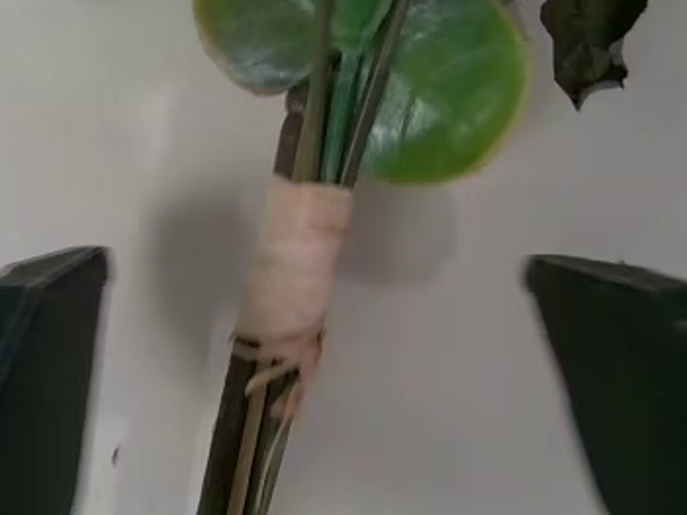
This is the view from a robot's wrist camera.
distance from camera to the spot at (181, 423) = 12.5 cm
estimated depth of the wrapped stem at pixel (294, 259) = 10.7 cm
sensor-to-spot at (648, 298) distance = 8.7 cm
